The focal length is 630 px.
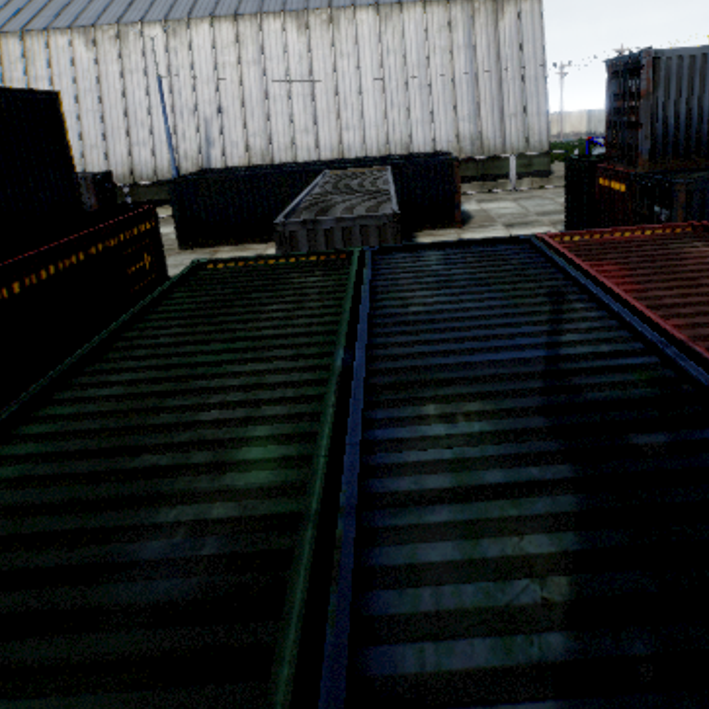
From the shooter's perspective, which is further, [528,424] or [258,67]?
[258,67]

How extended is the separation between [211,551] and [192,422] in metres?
1.54

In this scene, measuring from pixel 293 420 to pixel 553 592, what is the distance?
2290mm

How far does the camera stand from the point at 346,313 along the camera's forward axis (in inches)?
251

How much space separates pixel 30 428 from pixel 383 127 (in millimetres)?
36047

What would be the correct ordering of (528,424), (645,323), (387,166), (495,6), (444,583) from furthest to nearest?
(495,6) > (387,166) > (645,323) > (528,424) > (444,583)

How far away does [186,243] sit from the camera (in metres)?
27.1

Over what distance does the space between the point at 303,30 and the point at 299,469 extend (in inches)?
1538

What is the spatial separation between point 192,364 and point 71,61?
40.3 meters

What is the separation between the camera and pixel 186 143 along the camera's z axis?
38.4 m

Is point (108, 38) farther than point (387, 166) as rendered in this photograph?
Yes

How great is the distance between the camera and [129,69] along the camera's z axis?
125ft

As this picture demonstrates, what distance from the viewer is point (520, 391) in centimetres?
459

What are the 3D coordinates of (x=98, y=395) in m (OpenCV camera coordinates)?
(-2.07, 0.32, 5.29)

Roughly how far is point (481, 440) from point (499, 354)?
1418mm

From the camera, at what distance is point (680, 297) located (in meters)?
6.24

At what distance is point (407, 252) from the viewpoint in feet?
30.7

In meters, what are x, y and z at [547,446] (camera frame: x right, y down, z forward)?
(1.19, 0.56, 3.82)

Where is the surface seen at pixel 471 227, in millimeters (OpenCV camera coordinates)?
(5073, -5501, 26319)

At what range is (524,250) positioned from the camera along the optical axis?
8.74 metres

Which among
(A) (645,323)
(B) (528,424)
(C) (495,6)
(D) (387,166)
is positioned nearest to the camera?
(B) (528,424)

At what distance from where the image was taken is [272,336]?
6.29 metres
